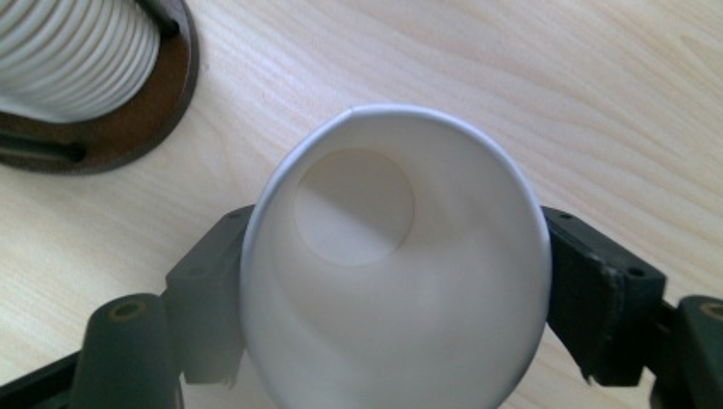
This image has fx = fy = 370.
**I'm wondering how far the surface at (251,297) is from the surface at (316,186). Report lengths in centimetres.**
~8.2 centimetres

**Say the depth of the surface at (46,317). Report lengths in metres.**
Maybe 0.160 metres.

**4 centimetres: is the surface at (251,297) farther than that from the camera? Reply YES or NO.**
YES

